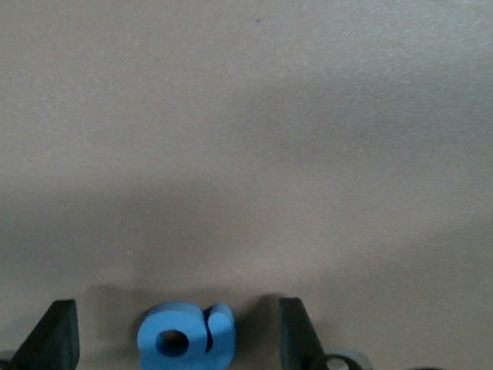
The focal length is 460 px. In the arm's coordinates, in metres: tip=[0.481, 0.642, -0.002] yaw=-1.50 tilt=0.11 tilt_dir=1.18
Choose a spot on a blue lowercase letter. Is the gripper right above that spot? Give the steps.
Blue lowercase letter: pixel (187, 341)
Where the gripper would land: (177, 314)
Offset right in the picture ≈ 0.003 m
Offset up in the picture ≈ -0.009 m
Picture right, in the arm's axes = (cos(yaw), sin(yaw)) = (cos(-1.50), sin(-1.50)) = (0.071, -0.997)
Picture up, in the arm's axes = (-sin(yaw), cos(yaw)) = (0.997, 0.071)
Move = offset right × picture right + offset up × picture up = 0.003 × (0.071, -0.997) + (-0.009) × (0.997, 0.071) = (-0.009, -0.004) m
New position = tip + move = (0.481, 0.642) + (-0.009, -0.004) = (0.472, 0.638) m
Distance to move = √((-0.009)² + (-0.004)²) = 0.010 m
Lined up (within 0.02 m)? 0.010 < 0.02, so yes
